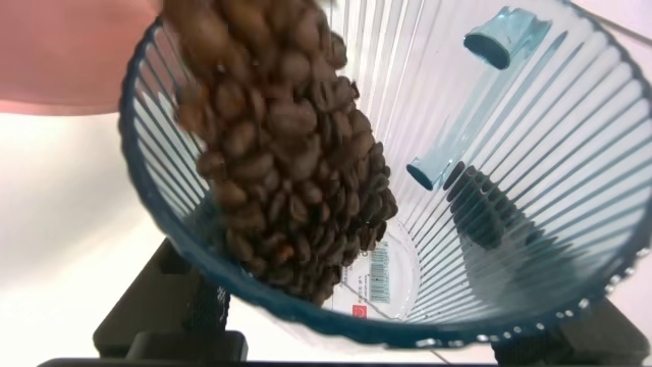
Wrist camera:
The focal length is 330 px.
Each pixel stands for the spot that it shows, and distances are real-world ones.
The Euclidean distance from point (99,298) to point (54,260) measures 6 cm.
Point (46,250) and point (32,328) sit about 7 cm from each other.
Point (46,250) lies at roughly 22 cm from the camera.
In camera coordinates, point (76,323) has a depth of 26 cm.
